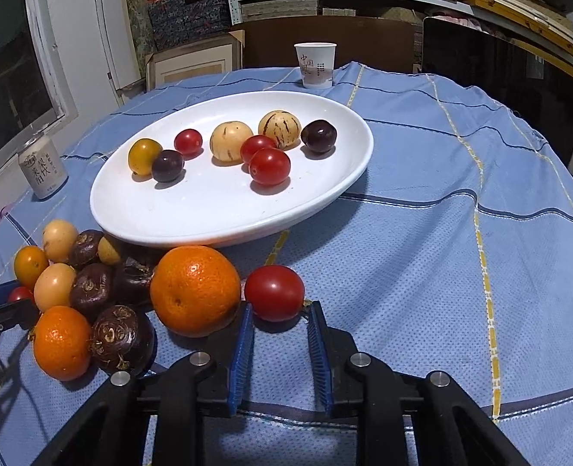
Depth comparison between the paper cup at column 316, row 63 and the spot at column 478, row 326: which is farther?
The paper cup at column 316, row 63

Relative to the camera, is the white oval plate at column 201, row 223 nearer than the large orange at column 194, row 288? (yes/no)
No

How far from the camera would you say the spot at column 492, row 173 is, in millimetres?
About 209 mm

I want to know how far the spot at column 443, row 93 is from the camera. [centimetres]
About 40.2 cm

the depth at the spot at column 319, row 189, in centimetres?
About 19.5 cm

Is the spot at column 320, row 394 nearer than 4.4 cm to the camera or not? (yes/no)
No

